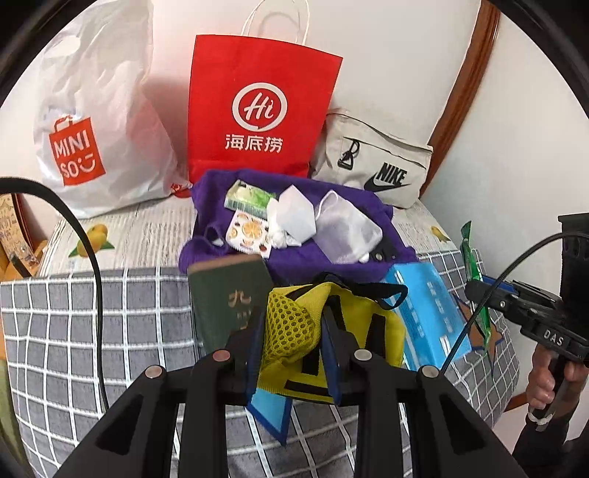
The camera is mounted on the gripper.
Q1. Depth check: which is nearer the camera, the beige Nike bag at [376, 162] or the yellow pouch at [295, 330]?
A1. yellow pouch

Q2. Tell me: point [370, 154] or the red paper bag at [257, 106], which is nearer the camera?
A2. red paper bag at [257, 106]

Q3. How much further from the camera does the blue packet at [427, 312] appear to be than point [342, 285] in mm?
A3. 111

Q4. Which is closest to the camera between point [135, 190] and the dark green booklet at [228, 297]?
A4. dark green booklet at [228, 297]

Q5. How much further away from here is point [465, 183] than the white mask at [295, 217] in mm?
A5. 238

